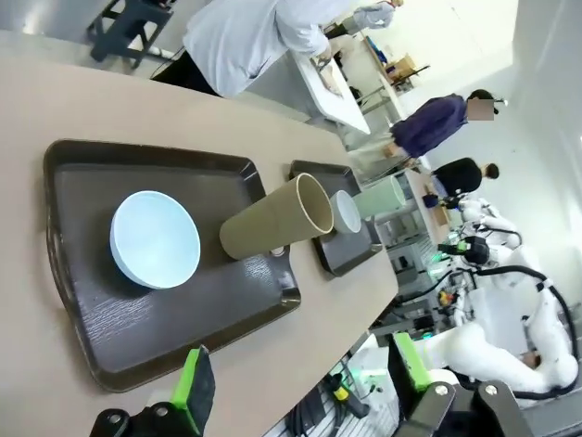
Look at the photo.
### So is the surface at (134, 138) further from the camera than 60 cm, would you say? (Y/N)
N.

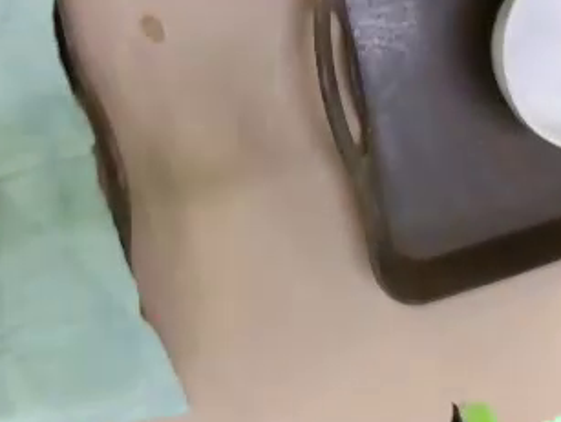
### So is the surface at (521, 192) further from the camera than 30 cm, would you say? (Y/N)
Y.

